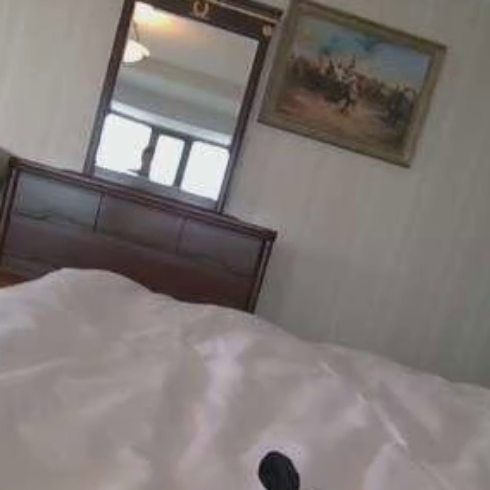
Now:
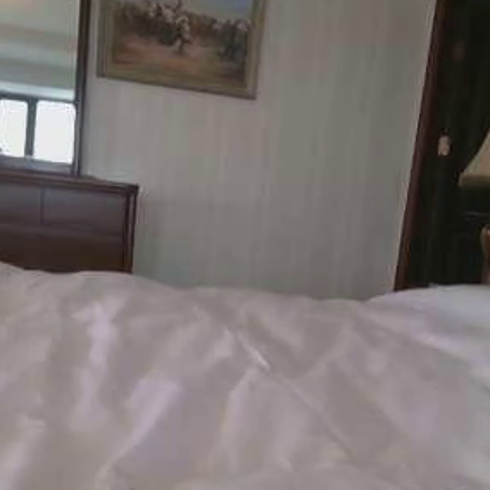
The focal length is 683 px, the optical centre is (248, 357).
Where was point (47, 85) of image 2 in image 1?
[207, 128]
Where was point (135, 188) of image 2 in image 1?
[273, 235]
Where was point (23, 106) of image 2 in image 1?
[180, 143]
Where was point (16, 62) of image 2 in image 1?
[183, 102]
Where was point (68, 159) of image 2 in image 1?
[213, 196]
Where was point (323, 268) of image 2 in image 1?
[448, 349]
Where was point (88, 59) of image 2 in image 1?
[253, 104]
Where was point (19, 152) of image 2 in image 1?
[169, 183]
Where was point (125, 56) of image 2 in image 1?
[288, 106]
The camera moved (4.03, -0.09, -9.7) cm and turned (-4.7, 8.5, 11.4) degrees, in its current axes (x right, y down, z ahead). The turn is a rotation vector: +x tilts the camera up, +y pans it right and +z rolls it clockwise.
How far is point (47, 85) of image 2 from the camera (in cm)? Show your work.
Match in image 1: (207, 128)
Lens distortion: small
Corrected for the turn = (207, 128) rotated by (4.7, -8.5, -11.4) degrees = (48, 81)
Parallax in y = 81 - 85 = -4 px, too small to triangulate
Depth by eye ≈ 322.3 cm
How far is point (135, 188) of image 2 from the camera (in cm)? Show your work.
Match in image 1: (273, 235)
Lens distortion: small
Corrected for the turn = (273, 235) rotated by (4.7, -8.5, -11.4) degrees = (140, 183)
Parallax in x = 140 - 135 = 5 px, too small to triangulate
Depth by eye ≈ 299.8 cm
